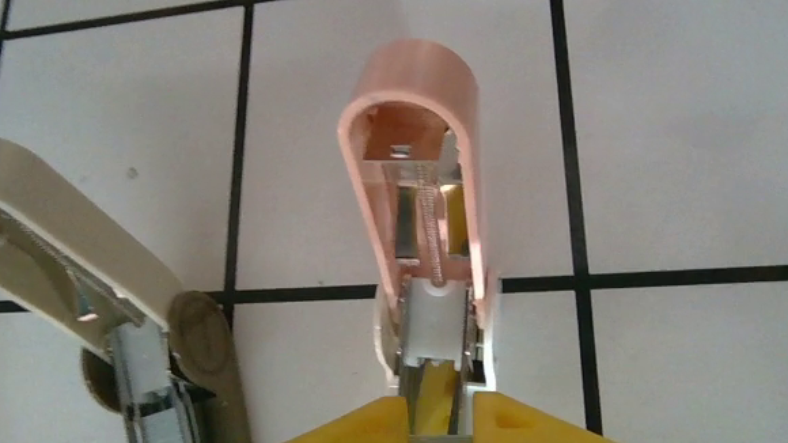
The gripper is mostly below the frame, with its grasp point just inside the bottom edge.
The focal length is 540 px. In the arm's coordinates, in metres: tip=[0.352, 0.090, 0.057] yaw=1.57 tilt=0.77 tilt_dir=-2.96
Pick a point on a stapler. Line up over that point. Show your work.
Stapler: at (421, 238)
Spot straight below the gripper: (442, 425)
Offset right in the image ≈ -0.004 m
Offset up in the image ≈ 0.036 m
Image right, in the arm's axes = (cos(yaw), sin(yaw)) = (cos(1.57), sin(1.57)) = (0.001, 1.000)
Image up, in the arm's axes = (-sin(yaw), cos(yaw)) = (-1.000, 0.001)
Move = offset right × image right + offset up × image up = -0.004 × (0.001, 1.000) + 0.036 × (-1.000, 0.001) = (-0.036, -0.004) m
Goal = tip + move = (0.352, 0.090) + (-0.036, -0.004) = (0.316, 0.086) m
Length of the move = √((-0.036)² + (-0.004)²) = 0.036 m
Already lined up (within 0.02 m)? 0.036 ≥ 0.02, so no
